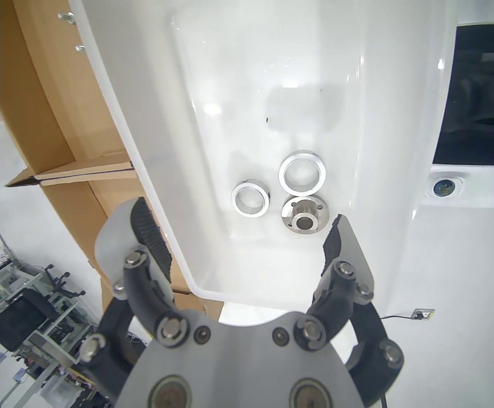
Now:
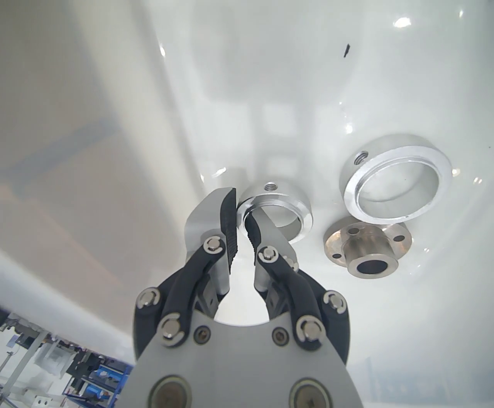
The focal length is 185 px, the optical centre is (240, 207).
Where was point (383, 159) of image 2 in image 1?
[290, 160]
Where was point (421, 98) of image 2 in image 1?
[302, 133]
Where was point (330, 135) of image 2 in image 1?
[268, 153]
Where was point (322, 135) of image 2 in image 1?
[265, 153]
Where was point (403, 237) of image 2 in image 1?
[322, 206]
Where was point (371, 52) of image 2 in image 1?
[276, 118]
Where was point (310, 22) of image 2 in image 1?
[251, 111]
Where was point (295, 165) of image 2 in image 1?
[256, 168]
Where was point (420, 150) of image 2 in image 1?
[305, 154]
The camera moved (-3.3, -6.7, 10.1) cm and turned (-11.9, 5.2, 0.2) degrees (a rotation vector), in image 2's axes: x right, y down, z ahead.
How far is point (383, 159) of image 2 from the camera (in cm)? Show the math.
Match in image 1: (290, 160)
Lens distortion: too large to triangulate
Depth by eye ≈ 8.6 cm
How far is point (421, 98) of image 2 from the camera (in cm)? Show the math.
Match in image 1: (302, 133)
Lens distortion: too large to triangulate
Depth by eye ≈ 7.5 cm
